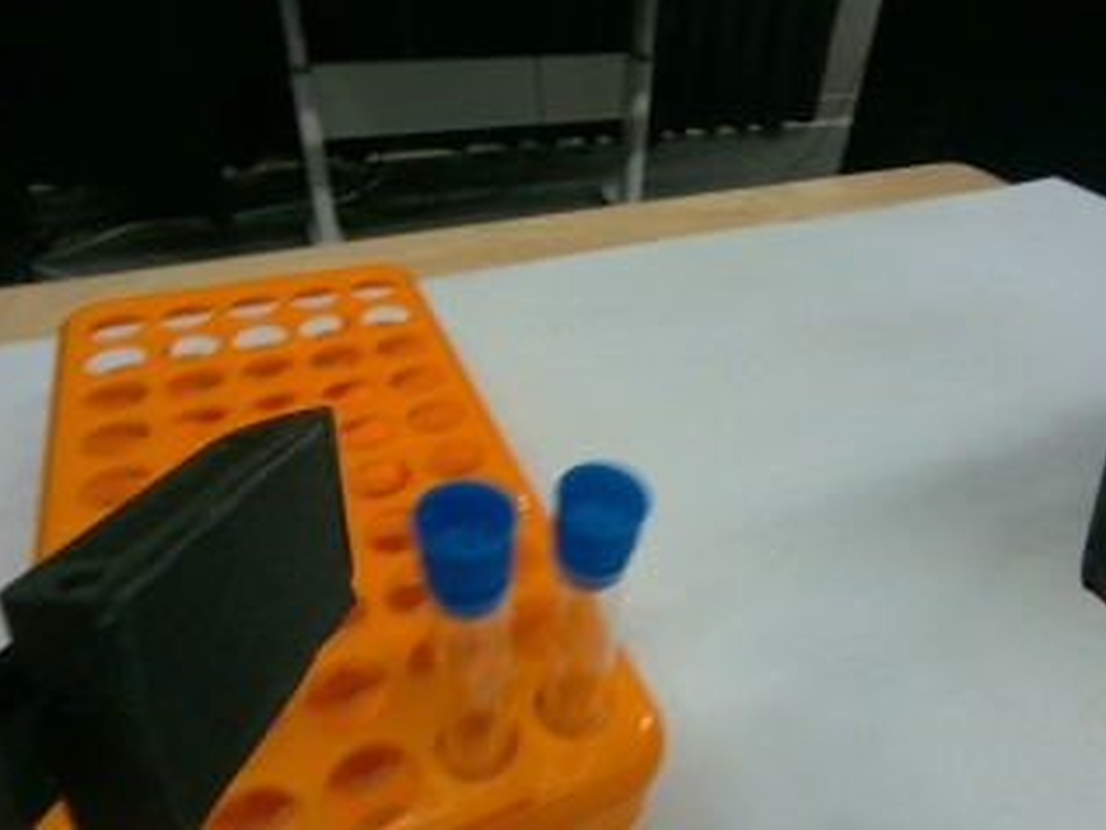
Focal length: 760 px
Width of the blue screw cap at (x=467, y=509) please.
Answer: 1.4 centimeters.
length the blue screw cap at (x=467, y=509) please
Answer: 2.2 centimeters.
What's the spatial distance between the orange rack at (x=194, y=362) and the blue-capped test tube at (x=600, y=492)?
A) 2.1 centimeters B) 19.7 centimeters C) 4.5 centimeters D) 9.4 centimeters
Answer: B
